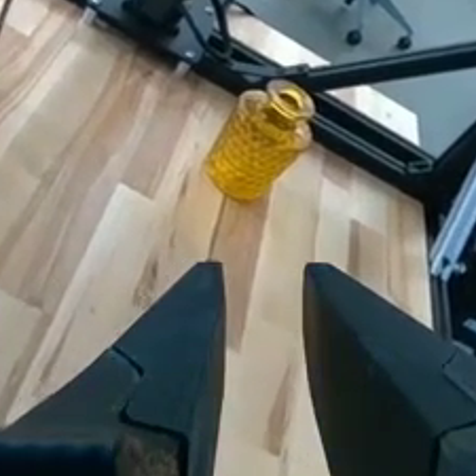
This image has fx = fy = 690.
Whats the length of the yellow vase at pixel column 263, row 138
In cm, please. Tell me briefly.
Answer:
The longest measurement of the yellow vase at pixel column 263, row 138 is around 11.1 cm.
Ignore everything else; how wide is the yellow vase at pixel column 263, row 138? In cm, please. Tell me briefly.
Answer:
The breadth of the yellow vase at pixel column 263, row 138 is about 6.3 cm.
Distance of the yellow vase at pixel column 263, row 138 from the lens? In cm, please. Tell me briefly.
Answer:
The depth of the yellow vase at pixel column 263, row 138 is 57.9 cm.
